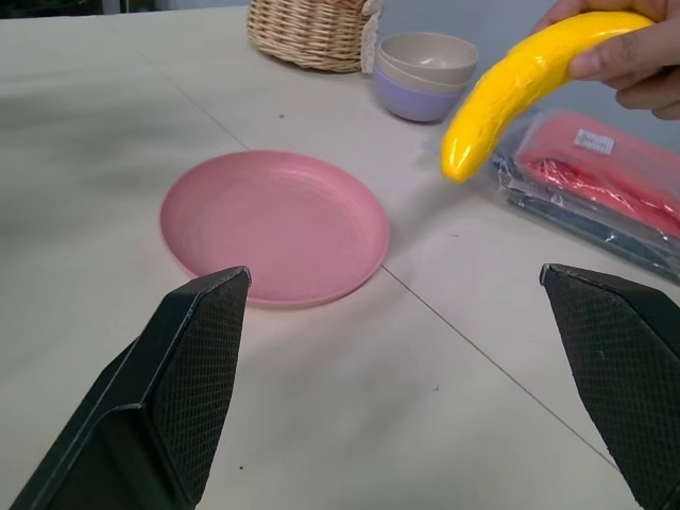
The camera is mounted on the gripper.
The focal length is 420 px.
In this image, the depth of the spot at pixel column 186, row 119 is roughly fifty-one centimetres.
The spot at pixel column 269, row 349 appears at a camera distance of thirty centimetres.
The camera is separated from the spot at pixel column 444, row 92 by fifty-six centimetres.
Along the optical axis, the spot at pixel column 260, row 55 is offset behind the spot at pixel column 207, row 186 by twenty-seven centimetres.
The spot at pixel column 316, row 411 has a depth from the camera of twenty-eight centimetres.
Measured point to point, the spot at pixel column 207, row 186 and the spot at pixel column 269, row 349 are eighteen centimetres apart.
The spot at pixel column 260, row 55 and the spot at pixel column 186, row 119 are twenty-four centimetres apart.
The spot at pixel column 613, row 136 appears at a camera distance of fifty-five centimetres.
